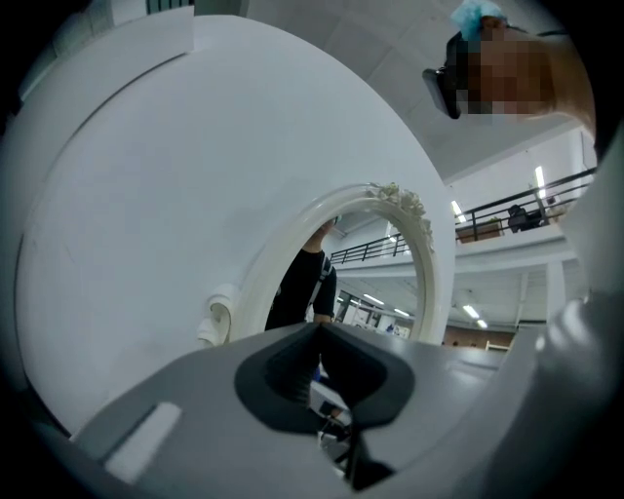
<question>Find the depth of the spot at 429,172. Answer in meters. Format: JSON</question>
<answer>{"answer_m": 0.61}</answer>
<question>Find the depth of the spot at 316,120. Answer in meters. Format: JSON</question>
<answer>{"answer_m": 0.34}</answer>
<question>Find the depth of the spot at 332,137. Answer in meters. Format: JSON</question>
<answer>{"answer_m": 0.35}</answer>
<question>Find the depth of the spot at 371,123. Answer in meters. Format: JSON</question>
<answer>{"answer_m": 0.46}</answer>
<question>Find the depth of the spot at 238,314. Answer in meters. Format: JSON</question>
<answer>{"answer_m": 0.19}</answer>
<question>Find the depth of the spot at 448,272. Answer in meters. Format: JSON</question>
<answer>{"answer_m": 0.52}</answer>
